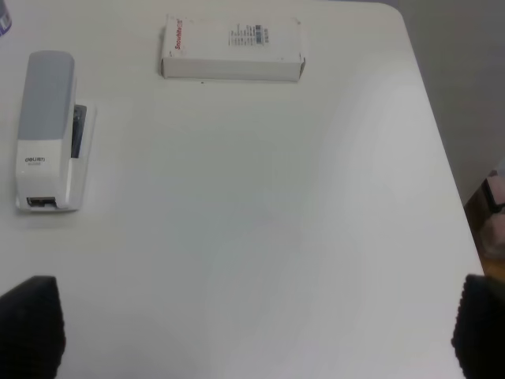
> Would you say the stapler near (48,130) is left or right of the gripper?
Left
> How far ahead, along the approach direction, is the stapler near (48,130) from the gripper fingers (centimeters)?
29.0 cm
